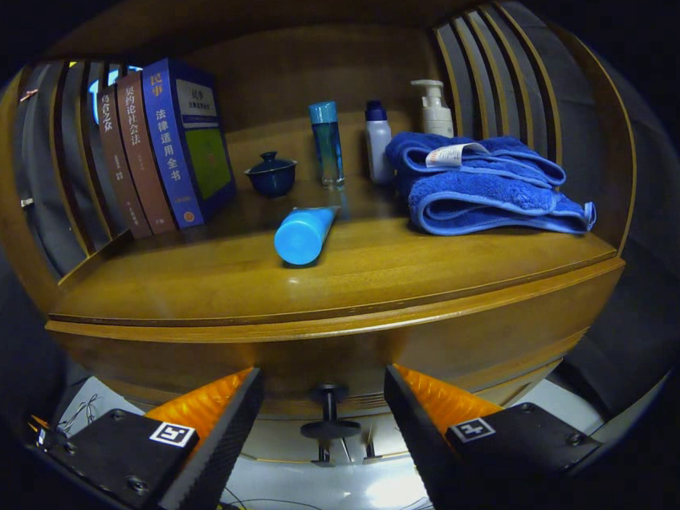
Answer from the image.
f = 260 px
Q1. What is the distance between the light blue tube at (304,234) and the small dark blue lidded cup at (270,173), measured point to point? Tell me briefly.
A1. About 8 in apart.

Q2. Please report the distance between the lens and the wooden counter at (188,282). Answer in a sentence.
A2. Its depth is about 6 in.

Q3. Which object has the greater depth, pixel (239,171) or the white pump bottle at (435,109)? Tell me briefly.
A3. Pixel (239,171), I'd say.

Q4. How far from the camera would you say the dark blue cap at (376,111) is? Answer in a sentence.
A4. It's about 12 in away.

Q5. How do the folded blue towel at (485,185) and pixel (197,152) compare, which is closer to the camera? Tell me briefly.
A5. Closer: the folded blue towel at (485,185)

